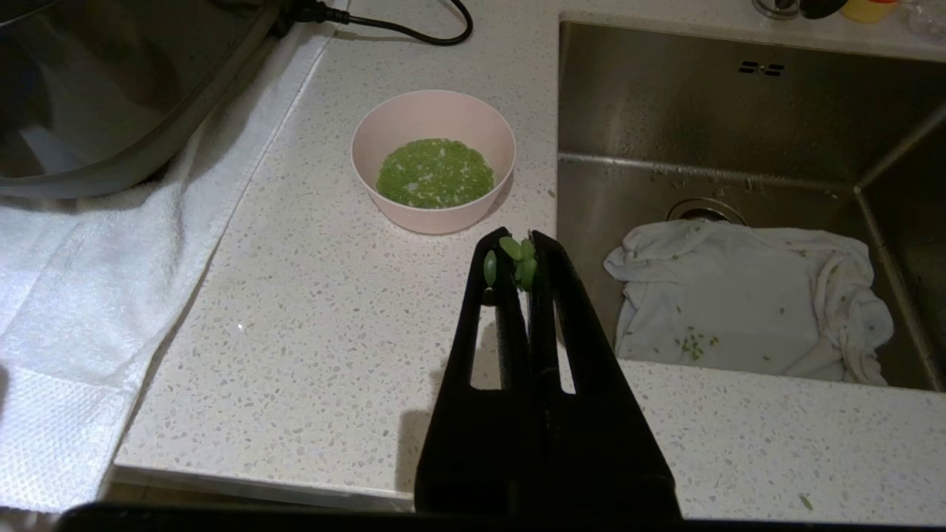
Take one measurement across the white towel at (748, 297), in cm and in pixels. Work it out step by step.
Actual size ~ 34.0 cm
Edge pixels: (625, 285), (888, 312)
Size in pixels = sqrt((888 - 625)**2 + (312 - 285)**2) = 264 px
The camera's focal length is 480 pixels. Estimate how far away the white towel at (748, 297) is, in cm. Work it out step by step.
Distance from the camera = focal length * actual size / size in pixels = 480 * 34.0 / 264 = 61.8 cm
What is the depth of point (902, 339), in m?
0.60
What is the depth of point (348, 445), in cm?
29.1
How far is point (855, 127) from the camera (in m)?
0.60
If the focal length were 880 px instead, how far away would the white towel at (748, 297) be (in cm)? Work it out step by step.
Distance from the camera = focal length * actual size / size in pixels = 880 * 34.0 / 264 = 113.3 cm
